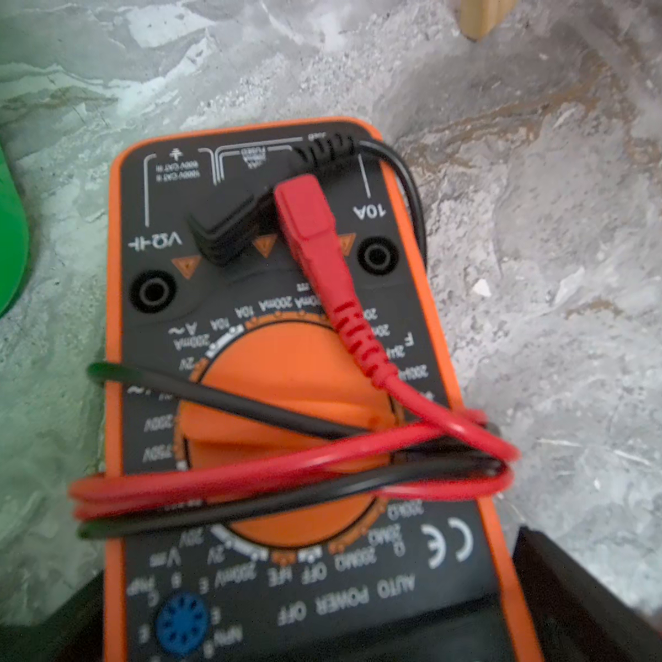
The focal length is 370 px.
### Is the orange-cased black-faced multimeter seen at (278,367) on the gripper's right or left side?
The answer is left.

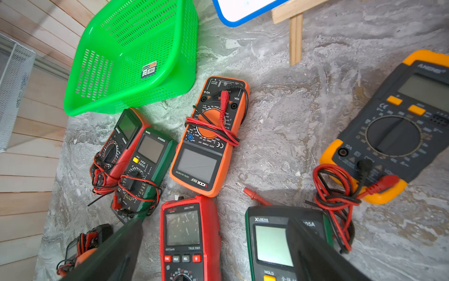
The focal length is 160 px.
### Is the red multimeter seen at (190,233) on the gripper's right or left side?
The answer is left.

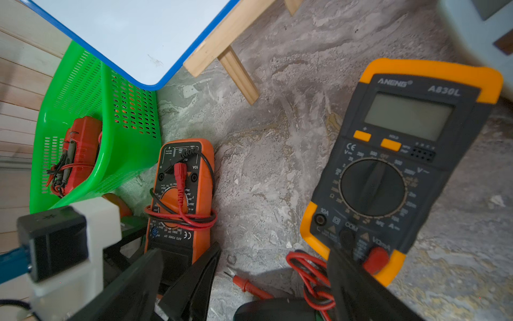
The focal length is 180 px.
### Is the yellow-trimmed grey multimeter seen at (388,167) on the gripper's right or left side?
The answer is right.

